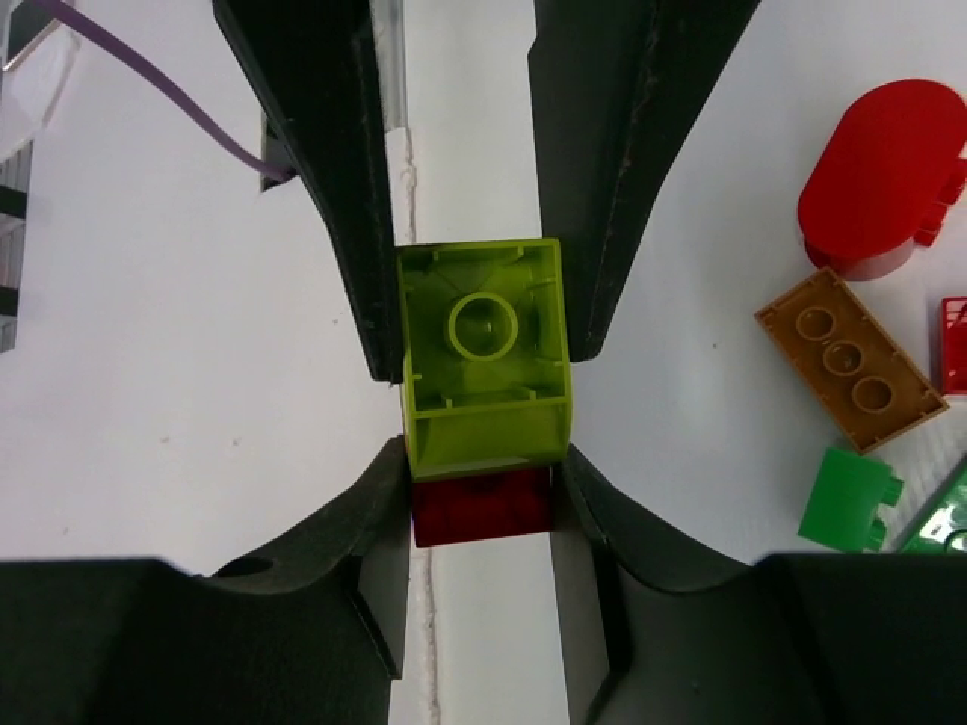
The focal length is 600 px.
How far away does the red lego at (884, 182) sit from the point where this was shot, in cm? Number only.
19.6
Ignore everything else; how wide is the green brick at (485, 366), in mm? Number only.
31
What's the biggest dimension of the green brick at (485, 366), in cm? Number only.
4.5
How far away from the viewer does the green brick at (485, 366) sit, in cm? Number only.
11.7
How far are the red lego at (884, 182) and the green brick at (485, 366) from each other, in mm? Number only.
166
